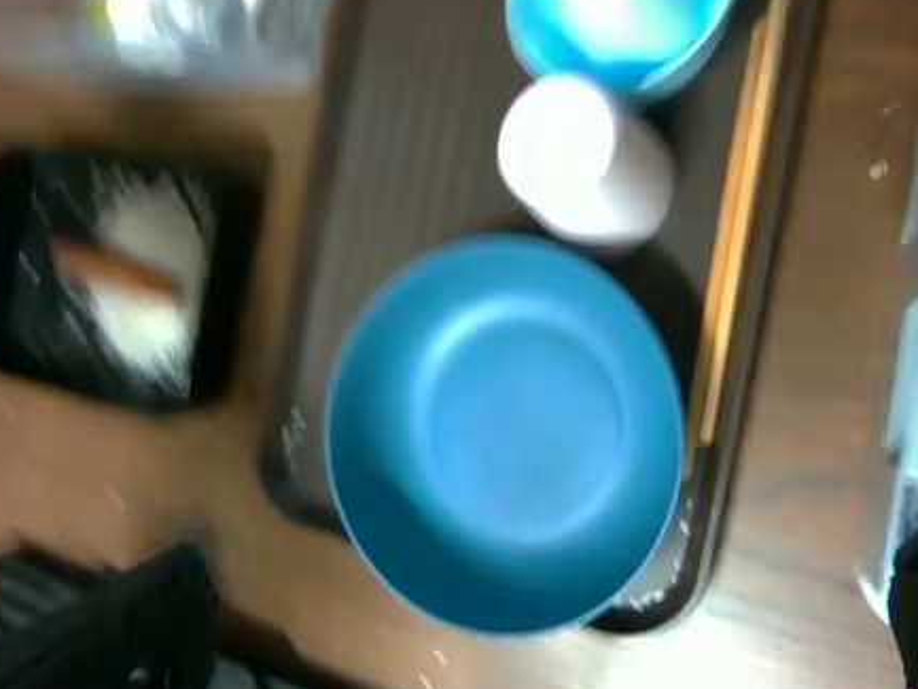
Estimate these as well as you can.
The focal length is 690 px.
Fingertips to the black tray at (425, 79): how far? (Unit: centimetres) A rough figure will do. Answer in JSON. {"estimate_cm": 40}
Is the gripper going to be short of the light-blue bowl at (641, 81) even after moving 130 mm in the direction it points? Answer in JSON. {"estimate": true}
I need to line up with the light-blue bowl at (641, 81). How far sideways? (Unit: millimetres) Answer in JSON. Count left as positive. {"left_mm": -49}
